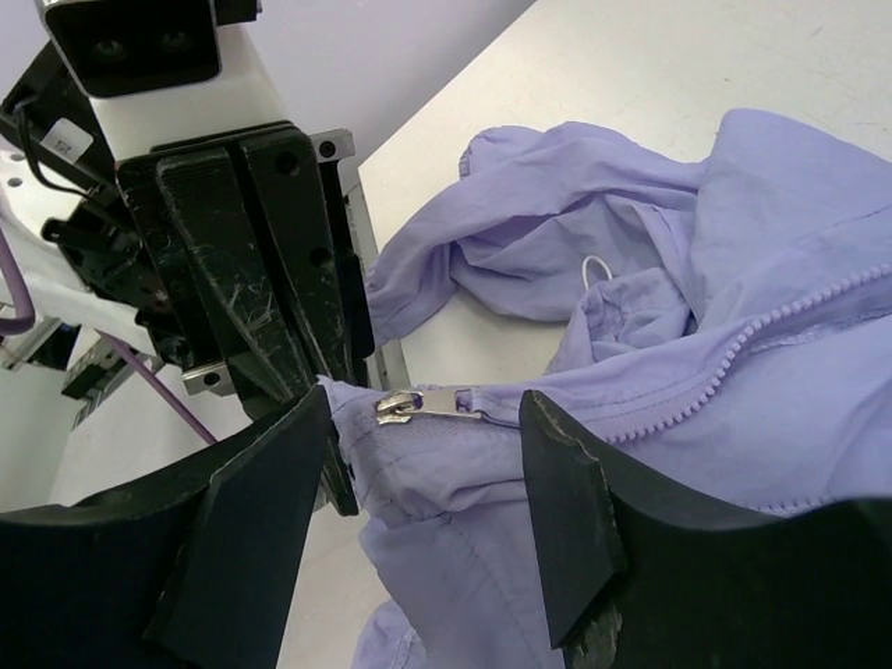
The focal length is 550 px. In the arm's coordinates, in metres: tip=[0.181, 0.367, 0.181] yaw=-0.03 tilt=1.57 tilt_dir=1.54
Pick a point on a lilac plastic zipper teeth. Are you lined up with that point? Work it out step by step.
Lilac plastic zipper teeth: at (729, 354)
Spot straight below the gripper: (449, 422)
Gap right in the image ≈ 0.070 m
Gap up in the image ≈ 0.026 m
Image right, in the arm's axes = (cos(yaw), sin(yaw)) = (cos(-0.03), sin(-0.03)) = (1.000, -0.030)
Image up, in the arm's axes = (-sin(yaw), cos(yaw)) = (0.030, 1.000)
Move = gap right * image right + gap up * image up = 0.070 * (1.000, -0.030) + 0.026 * (0.030, 1.000) = (0.071, 0.024) m
Goal = tip + move = (0.181, 0.367) + (0.071, 0.024) = (0.252, 0.391) m
Length of the move = sqrt(0.071^2 + 0.024^2) = 0.075 m
Lined up (within 0.02 m)? 0.075 >= 0.02, so no
